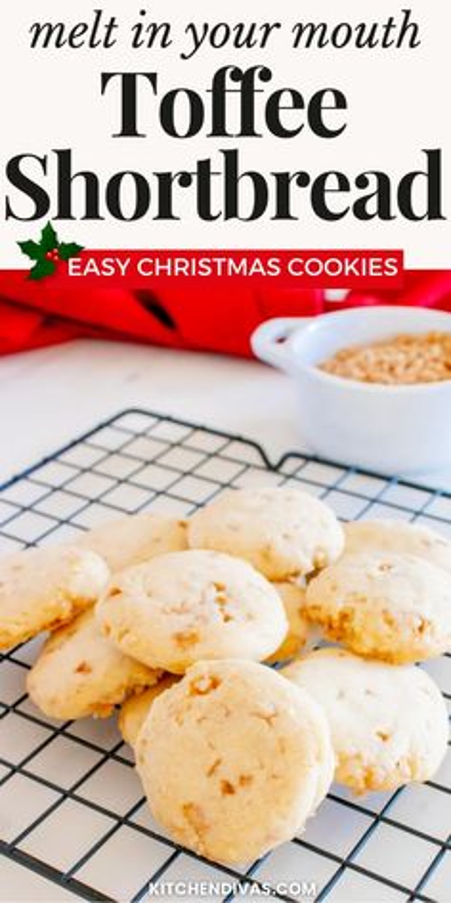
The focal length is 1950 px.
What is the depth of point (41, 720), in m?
0.636
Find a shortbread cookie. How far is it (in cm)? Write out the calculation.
Position in the image: (234, 760)
Endpoints: (218, 861), (249, 662)
Size in the image = √((249 − 218)² + (861 − 662)²) = 201 px
Real size ≈ 5.8 cm
Depth = focal length × real size ÷ size in the image = 1950 × 5.8 ÷ 201 = 56.3 cm
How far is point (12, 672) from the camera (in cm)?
66.5
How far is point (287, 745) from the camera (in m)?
0.561
